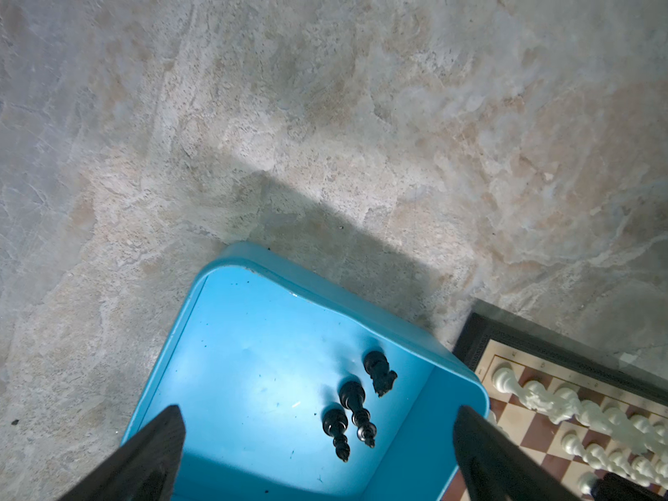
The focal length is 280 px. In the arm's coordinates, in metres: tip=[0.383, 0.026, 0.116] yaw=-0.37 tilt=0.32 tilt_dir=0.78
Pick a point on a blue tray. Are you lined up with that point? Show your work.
Blue tray: at (272, 336)
Going straight down, the gripper lands at: (294, 308)
Error right in the picture: about -0.015 m
Error up in the picture: about -0.019 m
Picture right, in the arm's axes = (cos(yaw), sin(yaw)) = (cos(-0.37), sin(-0.37)) = (0.932, -0.362)
Picture up, in the arm's axes = (-sin(yaw), cos(yaw)) = (0.362, 0.932)
Move = error right * picture right + error up * picture up = -0.015 * (0.932, -0.362) + (-0.019) * (0.362, 0.932) = (-0.021, -0.012) m
Goal = tip + move = (0.383, 0.026) + (-0.021, -0.012) = (0.362, 0.014) m
Length of the move = sqrt((-0.021)^2 + (-0.012)^2) = 0.024 m
Lined up (within 0.02 m)? 0.024 >= 0.02, so no
